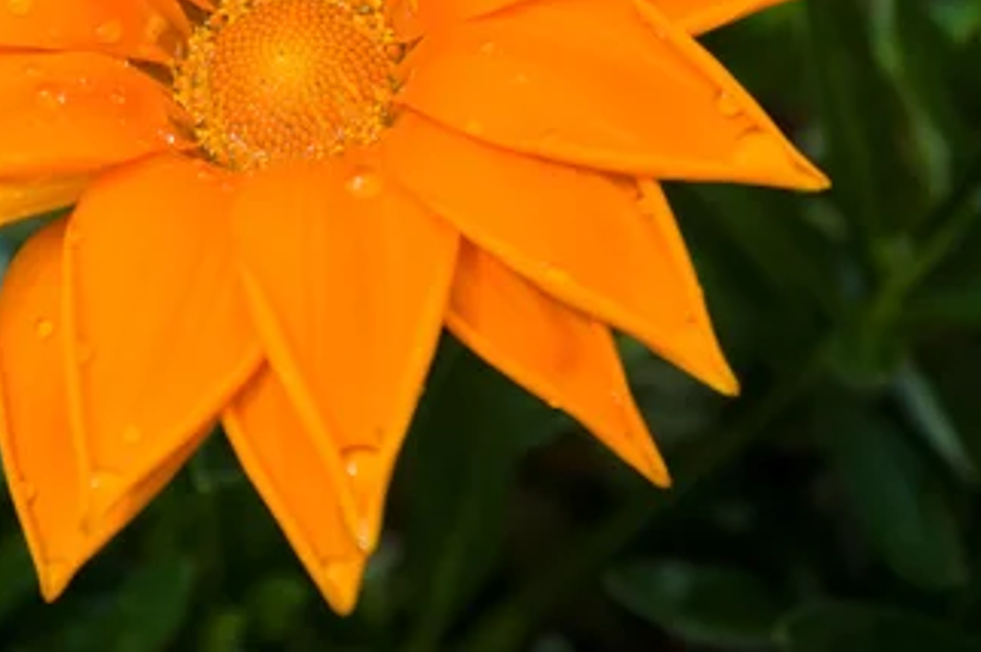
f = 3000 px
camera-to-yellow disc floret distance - 8.6 inches
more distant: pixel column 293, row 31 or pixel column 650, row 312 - pixel column 293, row 31
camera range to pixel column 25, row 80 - 8.1 inches
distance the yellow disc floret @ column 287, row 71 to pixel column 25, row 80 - 0.9 inches
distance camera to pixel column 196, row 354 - 7.6 inches
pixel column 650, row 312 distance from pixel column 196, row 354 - 1.2 inches
